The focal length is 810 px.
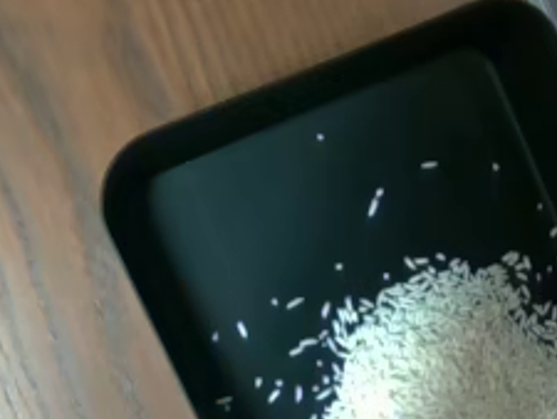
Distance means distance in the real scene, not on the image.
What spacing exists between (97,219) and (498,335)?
0.17 metres

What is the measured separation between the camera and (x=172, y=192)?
12.21 inches

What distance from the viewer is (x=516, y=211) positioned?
336mm

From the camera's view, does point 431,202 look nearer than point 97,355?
No

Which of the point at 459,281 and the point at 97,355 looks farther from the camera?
the point at 459,281

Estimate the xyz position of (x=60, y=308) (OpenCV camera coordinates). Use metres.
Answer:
(-0.079, 0.037, 0.300)

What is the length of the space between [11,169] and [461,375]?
192 mm

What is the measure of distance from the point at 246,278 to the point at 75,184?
0.236 feet

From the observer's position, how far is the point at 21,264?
299 millimetres

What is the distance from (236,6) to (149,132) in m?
0.07

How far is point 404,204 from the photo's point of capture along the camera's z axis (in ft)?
1.07

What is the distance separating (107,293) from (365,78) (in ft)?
0.42

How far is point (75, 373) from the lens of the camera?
299mm

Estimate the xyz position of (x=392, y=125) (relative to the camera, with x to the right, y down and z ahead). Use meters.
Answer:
(0.047, -0.034, 0.328)

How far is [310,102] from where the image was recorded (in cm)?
31.5

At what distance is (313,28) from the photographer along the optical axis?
1.067 ft

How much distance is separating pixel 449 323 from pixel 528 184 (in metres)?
0.07

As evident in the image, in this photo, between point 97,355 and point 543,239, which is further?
point 543,239

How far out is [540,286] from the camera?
13.19 inches

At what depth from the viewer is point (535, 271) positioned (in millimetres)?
335

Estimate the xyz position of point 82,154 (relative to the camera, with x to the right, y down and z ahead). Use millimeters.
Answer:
(-71, -20, 306)
